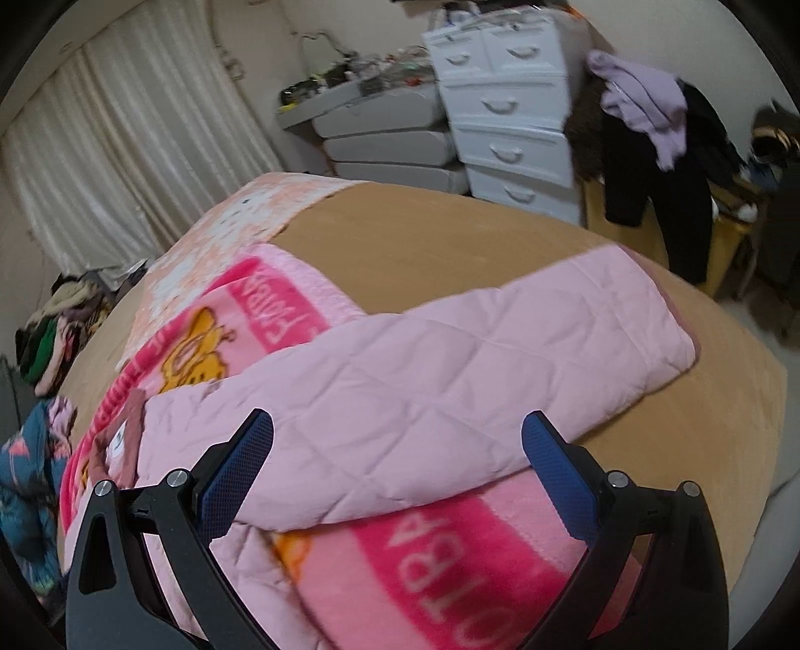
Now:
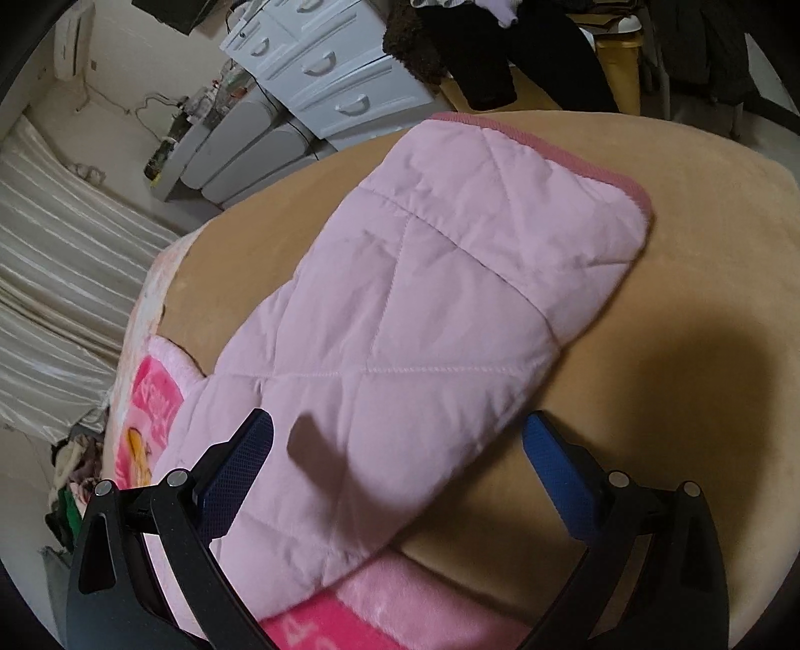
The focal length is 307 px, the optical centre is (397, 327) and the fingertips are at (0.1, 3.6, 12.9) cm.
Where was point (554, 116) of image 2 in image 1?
[674, 279]
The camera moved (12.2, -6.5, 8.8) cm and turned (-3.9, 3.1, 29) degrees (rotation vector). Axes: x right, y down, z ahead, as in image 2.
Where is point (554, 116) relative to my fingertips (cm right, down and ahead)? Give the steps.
In image 1: (674, 279)
Lens distortion: too large to triangulate
Estimated depth ≈ 14.6 cm
Right of the camera ≈ 10.3 cm
Down from the camera ≈ -13.9 cm
Offset = (right, down, depth) - fingertips = (10.3, -13.9, 14.6) - (0.1, 3.6, 12.9) = (10.2, -17.5, 1.7) cm
Would closing now pinch that exact spot? no
